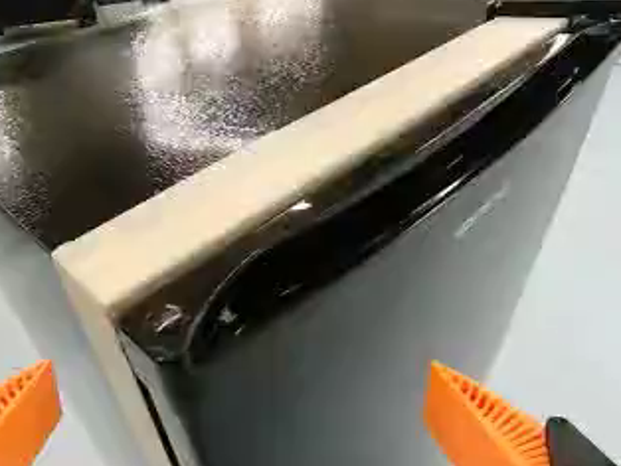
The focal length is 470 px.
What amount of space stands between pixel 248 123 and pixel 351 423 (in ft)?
0.678

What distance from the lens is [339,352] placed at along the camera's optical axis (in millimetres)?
252

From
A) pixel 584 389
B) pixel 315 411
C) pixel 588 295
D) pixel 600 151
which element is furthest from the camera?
pixel 600 151

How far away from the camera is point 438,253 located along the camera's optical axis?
29.4cm

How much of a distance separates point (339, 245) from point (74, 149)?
0.169m

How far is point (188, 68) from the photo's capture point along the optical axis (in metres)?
0.363

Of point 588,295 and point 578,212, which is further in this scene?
point 578,212

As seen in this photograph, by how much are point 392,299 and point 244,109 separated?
14.8cm

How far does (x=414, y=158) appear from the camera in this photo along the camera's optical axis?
10.54 inches

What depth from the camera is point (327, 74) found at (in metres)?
0.345

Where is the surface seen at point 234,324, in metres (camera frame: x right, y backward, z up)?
(-0.030, -0.181, -0.037)

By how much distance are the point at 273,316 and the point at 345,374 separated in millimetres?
97

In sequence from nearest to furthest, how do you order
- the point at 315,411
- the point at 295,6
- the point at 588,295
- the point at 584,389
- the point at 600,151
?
the point at 315,411, the point at 295,6, the point at 584,389, the point at 588,295, the point at 600,151

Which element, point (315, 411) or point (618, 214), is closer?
point (315, 411)

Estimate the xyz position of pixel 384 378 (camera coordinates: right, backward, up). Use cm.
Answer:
(5.0, -32.8, -10.1)

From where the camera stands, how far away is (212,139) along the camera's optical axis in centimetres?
27.1

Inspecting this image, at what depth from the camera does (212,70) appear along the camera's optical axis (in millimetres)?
357

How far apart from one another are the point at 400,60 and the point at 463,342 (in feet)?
0.842

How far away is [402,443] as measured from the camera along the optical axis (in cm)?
45.6

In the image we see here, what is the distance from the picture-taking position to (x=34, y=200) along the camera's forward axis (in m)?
0.225

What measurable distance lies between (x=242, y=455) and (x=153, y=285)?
4.11 inches

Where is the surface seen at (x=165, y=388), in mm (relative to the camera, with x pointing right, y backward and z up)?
(-55, -168, -59)

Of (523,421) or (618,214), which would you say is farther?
(618,214)
